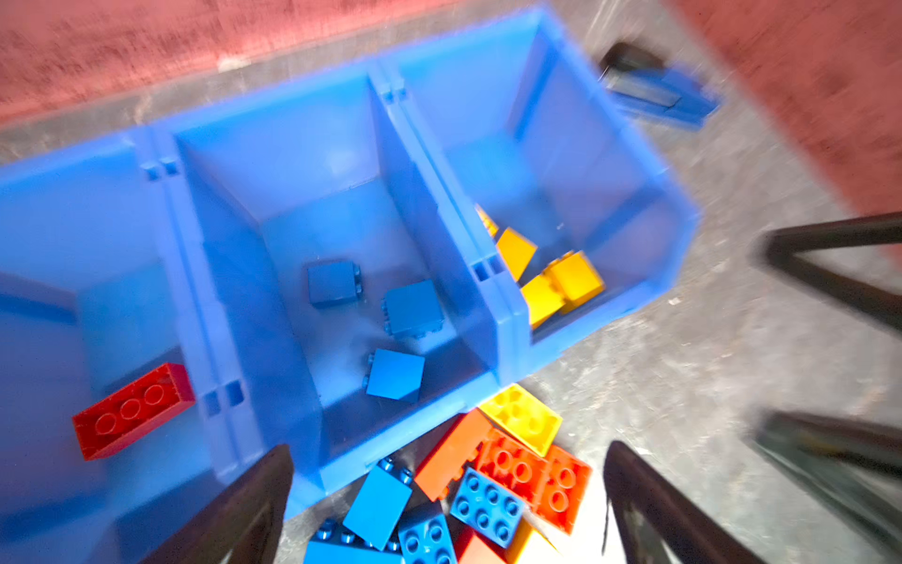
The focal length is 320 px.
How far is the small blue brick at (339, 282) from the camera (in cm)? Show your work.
Physical size: about 4.4 cm
Opposite edges: (308, 286), (360, 280)
Size in pixels = sqrt((360 - 308)^2 + (286 - 280)^2) = 52 px
Depth = focal length * physical size / size in pixels = 320 * 4.4 / 52 = 27.1 cm
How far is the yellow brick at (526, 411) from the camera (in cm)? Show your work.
Physical size: about 3.4 cm
Opposite edges: (510, 434), (536, 398)
Size in pixels = sqrt((536 - 510)^2 + (434 - 398)^2) = 44 px
Depth = focal length * physical size / size in pixels = 320 * 3.4 / 44 = 24.7 cm
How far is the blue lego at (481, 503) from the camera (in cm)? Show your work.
Physical size: about 4.9 cm
Opposite edges: (458, 489), (517, 526)
Size in pixels = sqrt((517 - 458)^2 + (526 - 489)^2) = 70 px
Depth = focal length * physical size / size in pixels = 320 * 4.9 / 70 = 22.4 cm
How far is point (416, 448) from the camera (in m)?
0.256
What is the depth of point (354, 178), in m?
0.310
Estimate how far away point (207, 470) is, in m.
0.236
